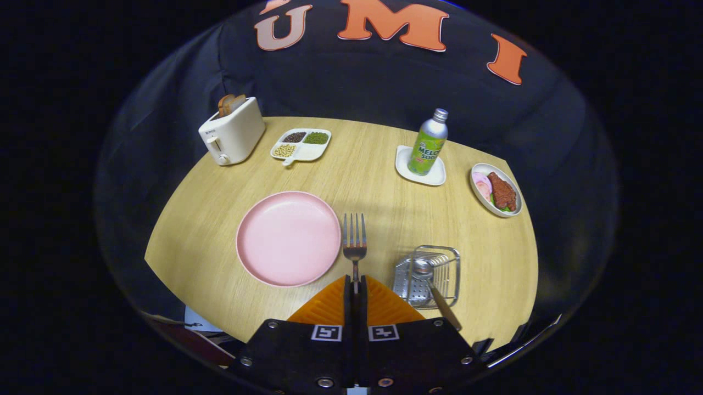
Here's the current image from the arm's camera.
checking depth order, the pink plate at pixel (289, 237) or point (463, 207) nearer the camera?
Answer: the pink plate at pixel (289, 237)
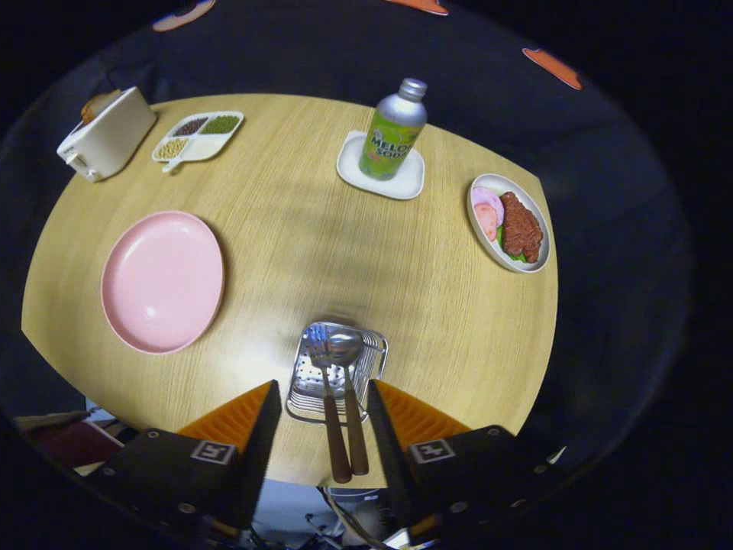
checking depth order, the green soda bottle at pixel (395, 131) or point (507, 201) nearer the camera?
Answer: the green soda bottle at pixel (395, 131)
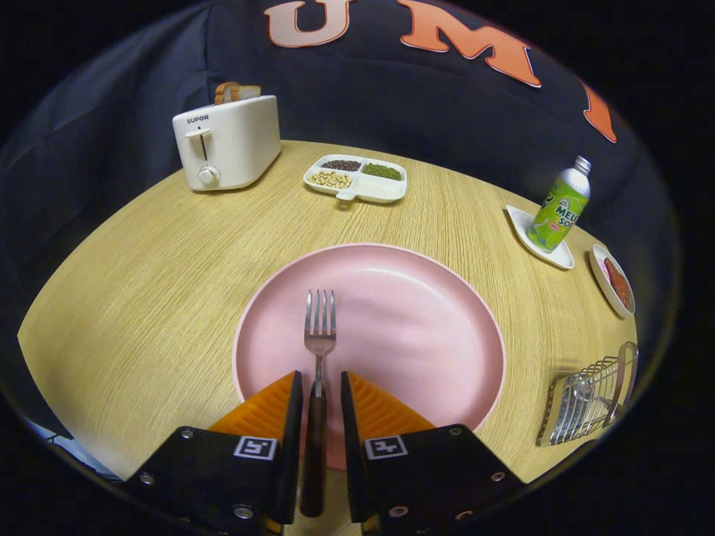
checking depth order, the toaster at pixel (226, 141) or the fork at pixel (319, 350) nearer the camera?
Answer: the fork
